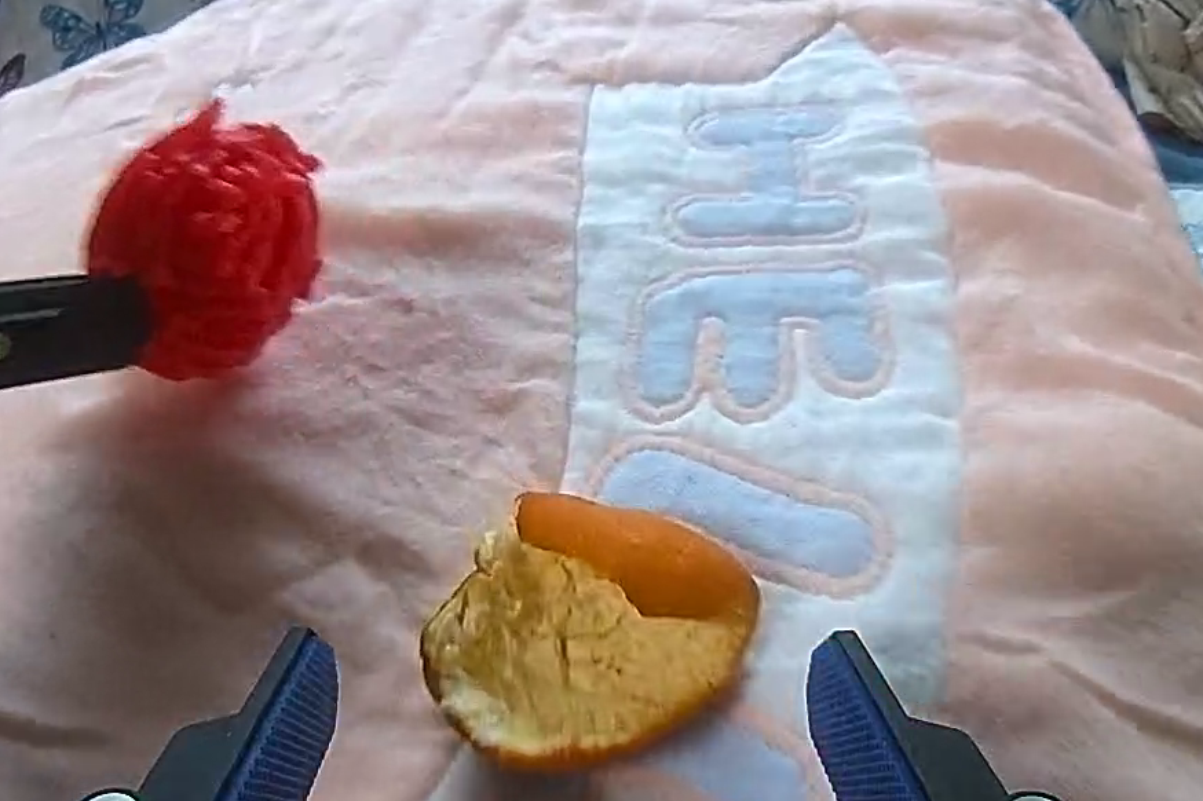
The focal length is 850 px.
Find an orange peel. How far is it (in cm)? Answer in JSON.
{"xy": [587, 640], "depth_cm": 13.0}
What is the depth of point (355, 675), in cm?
15.1
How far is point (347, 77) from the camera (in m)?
0.309
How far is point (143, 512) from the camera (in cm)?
18.9
